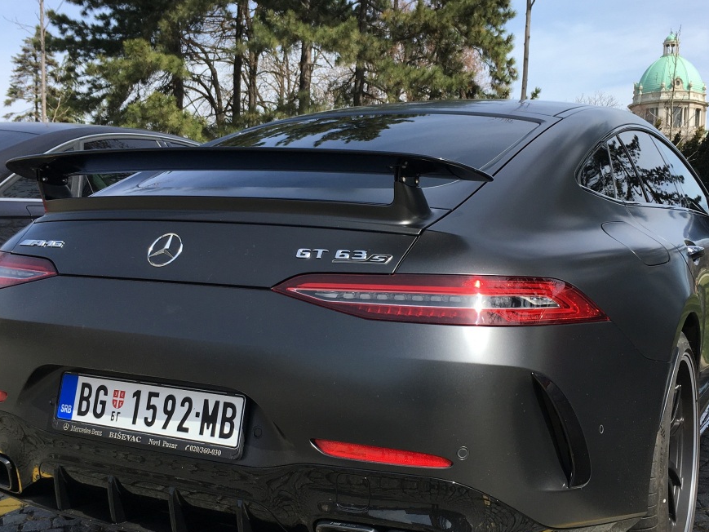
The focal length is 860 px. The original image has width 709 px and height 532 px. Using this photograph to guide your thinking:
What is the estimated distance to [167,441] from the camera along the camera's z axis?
206 cm

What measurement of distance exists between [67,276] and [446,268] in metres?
1.04

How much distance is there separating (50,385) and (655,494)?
1648mm

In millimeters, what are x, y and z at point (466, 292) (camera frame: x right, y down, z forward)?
(247, 59, 1883)

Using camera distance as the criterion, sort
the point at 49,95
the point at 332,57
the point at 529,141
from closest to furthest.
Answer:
the point at 529,141
the point at 332,57
the point at 49,95

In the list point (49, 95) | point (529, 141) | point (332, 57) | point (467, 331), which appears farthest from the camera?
point (49, 95)

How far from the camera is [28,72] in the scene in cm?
6052

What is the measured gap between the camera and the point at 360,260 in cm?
195

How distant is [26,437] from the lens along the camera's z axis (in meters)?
2.28

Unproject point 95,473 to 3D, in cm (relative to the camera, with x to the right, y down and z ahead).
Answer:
(-66, 53, 220)

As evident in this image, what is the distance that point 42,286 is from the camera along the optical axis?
2316 millimetres

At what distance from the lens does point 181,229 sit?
221 centimetres

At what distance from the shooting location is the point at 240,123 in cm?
2465

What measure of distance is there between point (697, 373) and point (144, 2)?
80.1ft

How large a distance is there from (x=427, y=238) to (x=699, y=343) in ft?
5.01

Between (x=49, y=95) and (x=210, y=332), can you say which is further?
(x=49, y=95)

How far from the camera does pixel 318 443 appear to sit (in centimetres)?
191

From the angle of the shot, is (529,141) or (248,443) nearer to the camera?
(248,443)

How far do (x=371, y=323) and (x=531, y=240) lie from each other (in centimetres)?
48

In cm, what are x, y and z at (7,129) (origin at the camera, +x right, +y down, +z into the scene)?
(-191, -75, 479)

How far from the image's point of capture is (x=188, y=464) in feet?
6.69

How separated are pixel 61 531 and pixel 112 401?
4.19 feet
